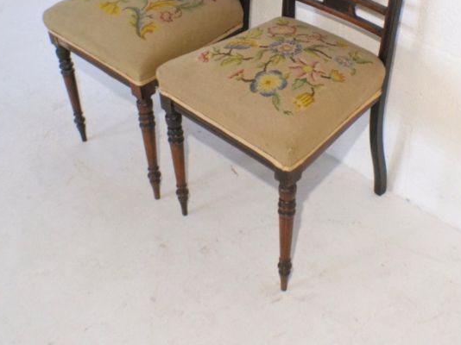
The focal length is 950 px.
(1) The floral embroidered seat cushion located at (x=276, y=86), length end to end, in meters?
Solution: approximately 0.5m
